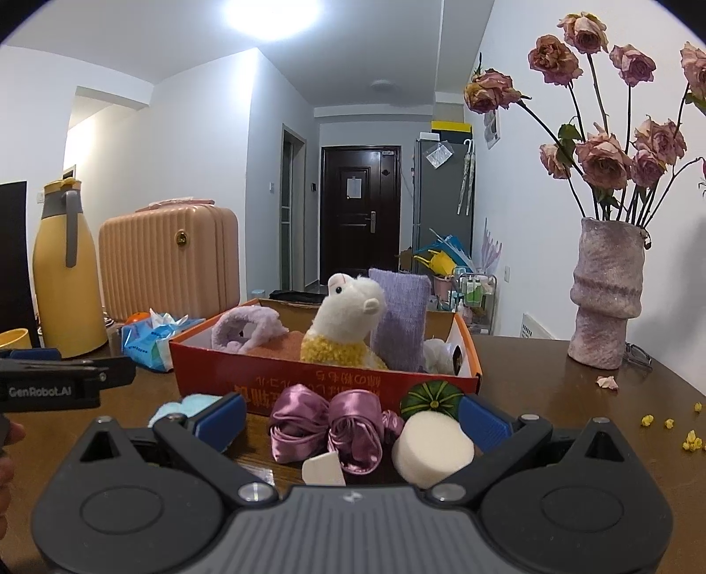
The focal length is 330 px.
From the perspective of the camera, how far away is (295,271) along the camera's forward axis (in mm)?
4219

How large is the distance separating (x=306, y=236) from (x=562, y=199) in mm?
3660

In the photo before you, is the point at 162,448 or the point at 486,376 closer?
the point at 162,448

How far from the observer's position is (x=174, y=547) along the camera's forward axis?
3.7cm

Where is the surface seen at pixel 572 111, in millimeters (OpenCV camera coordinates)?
(747, -713, 767)

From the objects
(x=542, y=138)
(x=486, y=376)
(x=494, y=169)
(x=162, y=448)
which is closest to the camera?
(x=162, y=448)

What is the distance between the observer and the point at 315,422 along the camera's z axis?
0.846ft

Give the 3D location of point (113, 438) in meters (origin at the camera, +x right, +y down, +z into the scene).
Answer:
(-0.062, 0.031, 0.064)

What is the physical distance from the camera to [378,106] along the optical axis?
387.4 centimetres

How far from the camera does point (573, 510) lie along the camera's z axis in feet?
0.142

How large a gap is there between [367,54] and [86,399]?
11.688 feet

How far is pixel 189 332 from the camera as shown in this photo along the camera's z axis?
1.190 feet

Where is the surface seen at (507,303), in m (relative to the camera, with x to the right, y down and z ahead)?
(0.857, -0.086, 1.701)

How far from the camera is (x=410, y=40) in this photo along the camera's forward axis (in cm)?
213.0

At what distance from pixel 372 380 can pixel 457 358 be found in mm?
166

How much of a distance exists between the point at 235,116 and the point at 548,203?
8.682ft

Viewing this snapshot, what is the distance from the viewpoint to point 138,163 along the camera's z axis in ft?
8.722

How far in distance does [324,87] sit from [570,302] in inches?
151.30

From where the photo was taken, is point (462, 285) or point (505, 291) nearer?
point (505, 291)

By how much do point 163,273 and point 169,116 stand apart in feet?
10.417

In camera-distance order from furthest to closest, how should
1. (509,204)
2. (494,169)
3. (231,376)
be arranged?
(494,169) → (509,204) → (231,376)

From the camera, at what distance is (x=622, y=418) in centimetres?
29.0

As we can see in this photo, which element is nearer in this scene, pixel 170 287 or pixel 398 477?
pixel 398 477
